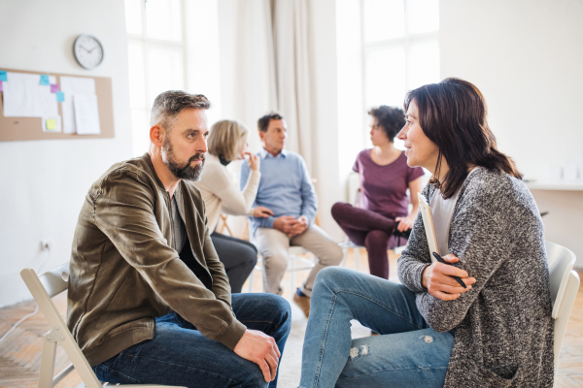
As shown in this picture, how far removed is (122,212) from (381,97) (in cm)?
417

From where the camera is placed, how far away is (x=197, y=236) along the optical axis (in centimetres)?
149

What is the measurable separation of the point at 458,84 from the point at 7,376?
2.31 metres

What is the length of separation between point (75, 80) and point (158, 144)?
96.1 inches

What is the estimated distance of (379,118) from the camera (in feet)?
9.28

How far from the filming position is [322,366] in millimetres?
1177

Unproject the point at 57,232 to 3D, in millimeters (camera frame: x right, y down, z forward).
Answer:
(-1782, 293, 3408)

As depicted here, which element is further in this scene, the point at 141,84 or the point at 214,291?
the point at 141,84

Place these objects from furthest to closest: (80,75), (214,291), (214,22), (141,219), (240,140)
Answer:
(214,22)
(80,75)
(240,140)
(214,291)
(141,219)

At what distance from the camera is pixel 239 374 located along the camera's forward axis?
110 cm

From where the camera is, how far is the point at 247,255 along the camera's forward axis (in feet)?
8.36

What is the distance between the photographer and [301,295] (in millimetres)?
3162

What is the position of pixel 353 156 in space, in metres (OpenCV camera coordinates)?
(0.68, -0.41, 4.93)

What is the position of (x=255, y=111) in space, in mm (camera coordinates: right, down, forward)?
(-378, -863, 4641)

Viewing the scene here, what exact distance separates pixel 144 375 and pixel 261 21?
4.16 m

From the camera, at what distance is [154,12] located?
15.0ft

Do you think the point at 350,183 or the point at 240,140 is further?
the point at 350,183

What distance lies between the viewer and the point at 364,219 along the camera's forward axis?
2.68m

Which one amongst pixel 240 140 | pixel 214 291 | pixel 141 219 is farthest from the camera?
pixel 240 140

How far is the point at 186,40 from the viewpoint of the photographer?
4.75 meters

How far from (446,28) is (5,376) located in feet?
13.3

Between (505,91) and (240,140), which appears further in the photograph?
(505,91)

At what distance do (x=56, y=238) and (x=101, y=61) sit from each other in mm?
1428
